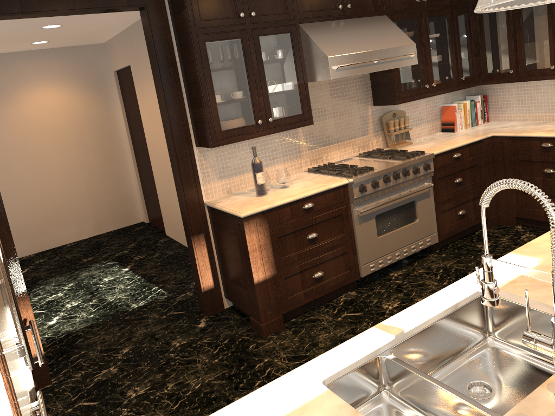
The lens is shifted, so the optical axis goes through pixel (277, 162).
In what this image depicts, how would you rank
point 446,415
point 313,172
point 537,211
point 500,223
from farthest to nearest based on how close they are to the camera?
point 500,223 → point 537,211 → point 313,172 → point 446,415

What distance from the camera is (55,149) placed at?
20.9ft

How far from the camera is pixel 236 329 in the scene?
11.6 feet

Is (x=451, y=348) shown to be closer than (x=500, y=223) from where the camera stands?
Yes

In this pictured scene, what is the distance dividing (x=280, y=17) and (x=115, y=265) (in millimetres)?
3361

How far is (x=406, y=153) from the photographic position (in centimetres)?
421

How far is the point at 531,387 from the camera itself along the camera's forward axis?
1497 millimetres

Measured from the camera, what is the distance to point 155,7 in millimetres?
3404

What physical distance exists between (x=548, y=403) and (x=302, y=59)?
2989 mm

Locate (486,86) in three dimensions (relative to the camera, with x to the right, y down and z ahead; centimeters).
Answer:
(226, -83, 517)

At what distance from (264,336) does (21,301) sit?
1611 mm

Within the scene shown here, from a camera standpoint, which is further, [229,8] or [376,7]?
[376,7]

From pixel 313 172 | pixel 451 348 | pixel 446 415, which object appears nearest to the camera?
pixel 446 415

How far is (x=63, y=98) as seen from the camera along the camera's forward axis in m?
6.37

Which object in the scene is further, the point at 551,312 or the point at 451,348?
the point at 451,348

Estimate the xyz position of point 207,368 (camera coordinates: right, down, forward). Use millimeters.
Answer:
(-449, 1327, 3084)

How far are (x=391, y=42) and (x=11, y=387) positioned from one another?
3459 mm

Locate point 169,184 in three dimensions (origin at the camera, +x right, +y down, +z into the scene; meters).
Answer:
(-1.26, 0.25, 5.58)

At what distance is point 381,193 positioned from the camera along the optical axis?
3.80 m

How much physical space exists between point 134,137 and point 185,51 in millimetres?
3431

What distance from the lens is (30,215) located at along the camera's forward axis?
6256 mm

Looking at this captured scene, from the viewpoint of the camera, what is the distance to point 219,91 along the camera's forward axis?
3395 millimetres

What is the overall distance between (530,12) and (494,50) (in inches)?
19.1
